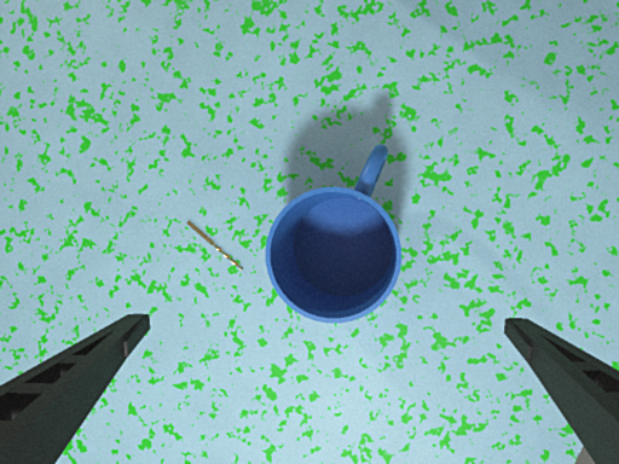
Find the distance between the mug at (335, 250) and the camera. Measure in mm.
roughly 395 mm
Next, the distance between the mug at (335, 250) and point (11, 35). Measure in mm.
roughly 331 mm
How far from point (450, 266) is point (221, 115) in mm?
roughly 216 mm
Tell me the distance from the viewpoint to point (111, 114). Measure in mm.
roughly 420 mm
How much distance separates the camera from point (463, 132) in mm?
roughly 383 mm
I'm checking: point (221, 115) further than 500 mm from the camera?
no
